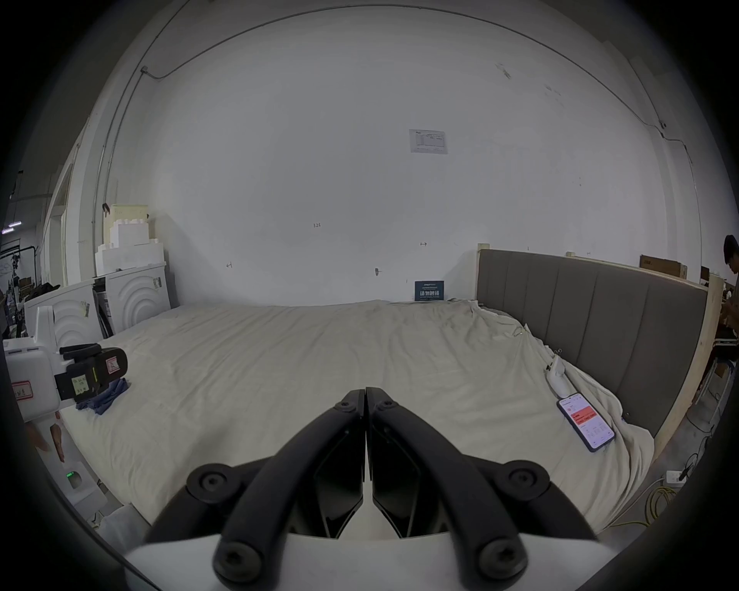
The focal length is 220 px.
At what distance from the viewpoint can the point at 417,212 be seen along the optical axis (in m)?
1.158

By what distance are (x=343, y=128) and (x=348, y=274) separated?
2.925ft

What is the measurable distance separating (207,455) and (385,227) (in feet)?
3.972

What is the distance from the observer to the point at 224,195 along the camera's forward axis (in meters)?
1.144

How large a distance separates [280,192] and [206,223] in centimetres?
61.4

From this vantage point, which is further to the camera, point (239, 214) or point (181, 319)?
point (239, 214)

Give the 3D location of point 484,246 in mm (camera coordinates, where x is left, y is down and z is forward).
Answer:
(-644, -283, 1110)

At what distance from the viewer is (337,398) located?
1.475 feet

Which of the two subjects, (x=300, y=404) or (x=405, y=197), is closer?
(x=300, y=404)

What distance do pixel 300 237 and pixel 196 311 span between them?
2.665ft

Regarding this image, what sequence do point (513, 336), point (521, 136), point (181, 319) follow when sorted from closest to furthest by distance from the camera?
point (513, 336)
point (181, 319)
point (521, 136)

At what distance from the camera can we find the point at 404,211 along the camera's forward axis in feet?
3.804

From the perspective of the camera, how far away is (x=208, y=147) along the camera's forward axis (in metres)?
1.045

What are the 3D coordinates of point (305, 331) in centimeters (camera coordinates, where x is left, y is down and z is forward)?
(25.2, 13.8, 82.3)

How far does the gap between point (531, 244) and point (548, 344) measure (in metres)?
0.955

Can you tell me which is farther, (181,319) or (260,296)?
(260,296)

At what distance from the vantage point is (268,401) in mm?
424

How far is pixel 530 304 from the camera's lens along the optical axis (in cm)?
63.2

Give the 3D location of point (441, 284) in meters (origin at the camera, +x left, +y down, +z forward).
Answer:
(-0.421, -0.066, 1.247)

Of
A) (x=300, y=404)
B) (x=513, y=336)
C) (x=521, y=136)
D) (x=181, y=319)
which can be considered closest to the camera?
(x=300, y=404)

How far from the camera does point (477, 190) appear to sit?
110.9 cm

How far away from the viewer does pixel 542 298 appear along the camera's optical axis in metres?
0.567

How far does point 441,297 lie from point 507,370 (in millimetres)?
808
